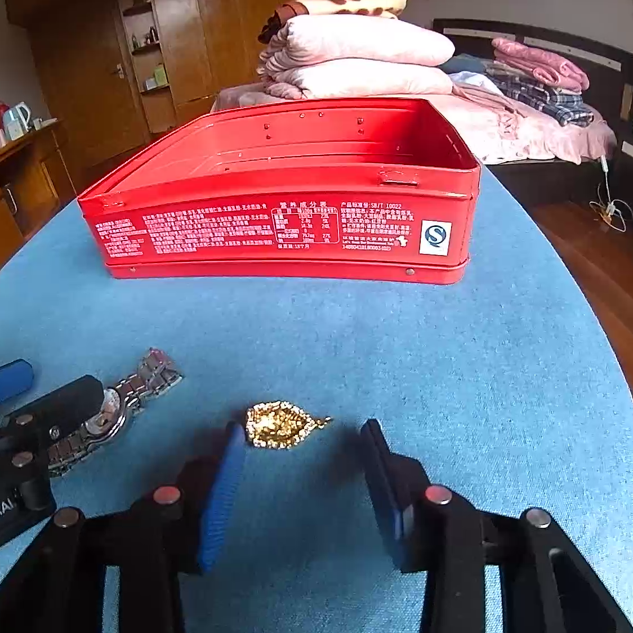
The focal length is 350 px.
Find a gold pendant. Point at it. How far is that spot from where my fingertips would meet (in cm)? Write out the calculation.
Where the fingertips would meet: pixel (306, 441), depth ≈ 12.9 cm
Gold pendant: pixel (281, 423), depth ≈ 12.7 cm
Forward = object depth - fingertip depth = 12.7 - 12.9 = -0.2 cm
Right of the fingertips ≈ -0.9 cm
Down from the fingertips ≈ -0.8 cm
Distance = sqrt(forward^2 + right^2 + down^2) = sqrt((-0.2)^2 + (-0.9)^2 + (-0.8)^2) = 1.2 cm
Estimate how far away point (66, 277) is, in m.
0.242
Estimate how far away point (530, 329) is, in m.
0.148
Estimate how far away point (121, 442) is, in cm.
13.4
